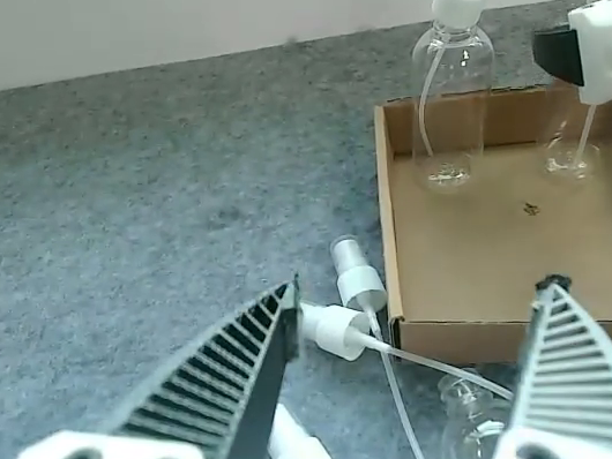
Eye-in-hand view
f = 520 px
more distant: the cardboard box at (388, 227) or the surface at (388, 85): the surface at (388, 85)
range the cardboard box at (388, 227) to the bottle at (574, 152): 13.7 centimeters
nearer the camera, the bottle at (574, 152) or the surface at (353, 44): the bottle at (574, 152)
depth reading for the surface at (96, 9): 43.5 centimeters
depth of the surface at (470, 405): 23.0 centimeters
